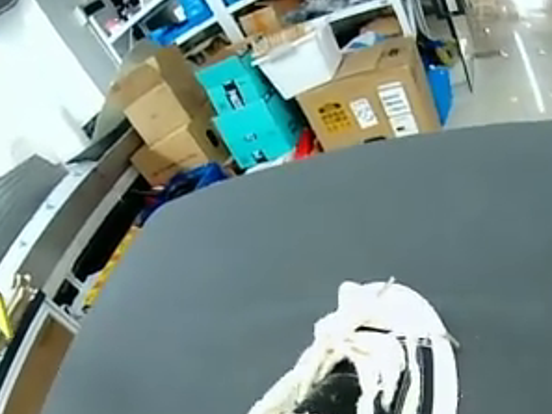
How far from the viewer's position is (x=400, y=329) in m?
0.24

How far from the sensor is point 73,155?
2787 mm

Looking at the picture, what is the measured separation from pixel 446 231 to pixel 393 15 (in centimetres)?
248.2

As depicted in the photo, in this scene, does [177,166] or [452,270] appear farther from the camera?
[177,166]

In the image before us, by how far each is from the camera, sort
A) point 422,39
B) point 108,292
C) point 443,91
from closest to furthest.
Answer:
1. point 108,292
2. point 443,91
3. point 422,39

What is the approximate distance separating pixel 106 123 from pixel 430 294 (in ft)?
8.03

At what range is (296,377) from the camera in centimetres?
21.5

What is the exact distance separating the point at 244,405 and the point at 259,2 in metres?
2.79

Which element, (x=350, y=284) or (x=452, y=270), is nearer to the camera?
(x=350, y=284)

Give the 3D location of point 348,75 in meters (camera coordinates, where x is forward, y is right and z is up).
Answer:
(1.534, 0.268, 0.553)

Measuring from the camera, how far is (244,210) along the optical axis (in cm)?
61.1

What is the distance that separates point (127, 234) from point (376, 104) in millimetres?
1307

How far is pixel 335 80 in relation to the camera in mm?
1549

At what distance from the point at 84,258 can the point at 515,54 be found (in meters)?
3.07

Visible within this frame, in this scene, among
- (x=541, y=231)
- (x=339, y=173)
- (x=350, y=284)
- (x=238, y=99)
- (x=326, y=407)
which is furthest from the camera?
(x=238, y=99)

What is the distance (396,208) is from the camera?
427 millimetres

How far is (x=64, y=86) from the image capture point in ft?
9.85

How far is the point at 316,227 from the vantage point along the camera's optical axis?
47.5 cm

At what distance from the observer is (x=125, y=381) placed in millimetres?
454

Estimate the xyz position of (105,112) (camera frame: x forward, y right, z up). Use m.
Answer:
(2.325, -1.114, 0.660)

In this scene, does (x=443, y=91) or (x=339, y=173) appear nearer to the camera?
(x=339, y=173)

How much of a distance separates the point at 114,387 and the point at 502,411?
469 mm

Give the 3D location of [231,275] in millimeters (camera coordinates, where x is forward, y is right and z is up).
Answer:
(493, -58, -85)
